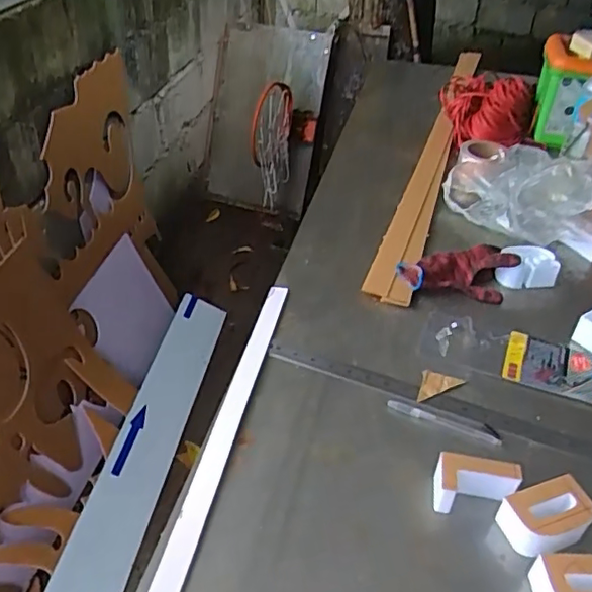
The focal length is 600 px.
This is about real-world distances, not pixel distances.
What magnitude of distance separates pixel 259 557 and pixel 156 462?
1.003 meters

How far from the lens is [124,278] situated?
5.625ft

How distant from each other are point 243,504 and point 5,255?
89.1cm

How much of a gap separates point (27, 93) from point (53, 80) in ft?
0.324

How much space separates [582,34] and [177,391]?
1.328 m

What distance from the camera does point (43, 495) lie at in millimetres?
1342

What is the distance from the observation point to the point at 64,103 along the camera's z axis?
4.651ft

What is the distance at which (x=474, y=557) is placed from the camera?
59.6 centimetres

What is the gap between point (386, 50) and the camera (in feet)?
8.166

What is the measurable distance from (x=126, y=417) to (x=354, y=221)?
33.57 inches

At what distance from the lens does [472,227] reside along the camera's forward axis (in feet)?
3.585

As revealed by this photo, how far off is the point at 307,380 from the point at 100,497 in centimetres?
86.7

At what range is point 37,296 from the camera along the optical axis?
1373 millimetres

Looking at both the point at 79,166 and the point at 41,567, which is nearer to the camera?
the point at 41,567

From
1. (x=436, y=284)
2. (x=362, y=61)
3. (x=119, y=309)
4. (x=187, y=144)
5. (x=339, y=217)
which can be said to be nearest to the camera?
(x=436, y=284)

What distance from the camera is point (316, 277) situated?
936 mm

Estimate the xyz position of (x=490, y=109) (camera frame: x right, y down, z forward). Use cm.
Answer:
(43.6, -41.8, 133.6)

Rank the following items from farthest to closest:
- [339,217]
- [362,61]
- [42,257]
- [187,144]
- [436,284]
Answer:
[362,61], [187,144], [42,257], [339,217], [436,284]

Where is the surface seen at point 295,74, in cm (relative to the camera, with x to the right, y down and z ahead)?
(-0.2, -90.4, 242.8)

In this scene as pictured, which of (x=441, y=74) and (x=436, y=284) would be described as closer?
(x=436, y=284)

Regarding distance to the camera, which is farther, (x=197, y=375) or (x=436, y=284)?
(x=197, y=375)

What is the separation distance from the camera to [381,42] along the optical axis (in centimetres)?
245.5

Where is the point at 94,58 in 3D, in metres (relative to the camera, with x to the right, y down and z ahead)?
(-0.506, -0.597, 1.494)
